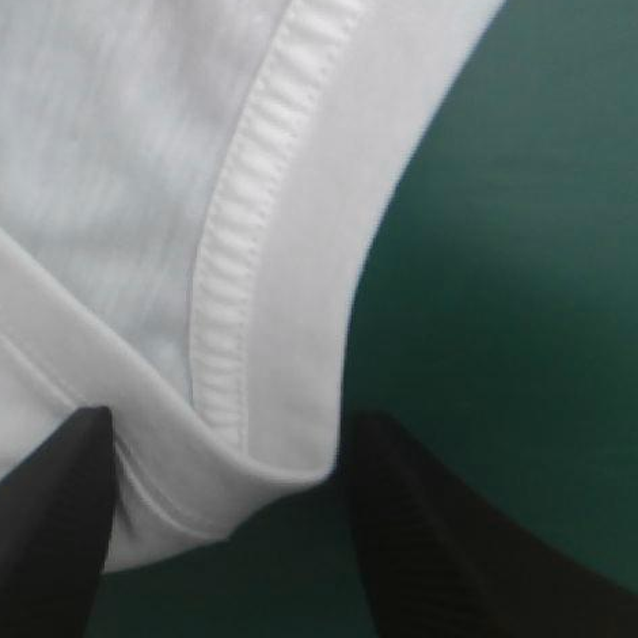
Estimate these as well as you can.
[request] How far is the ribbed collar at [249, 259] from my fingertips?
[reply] 1.5 in.
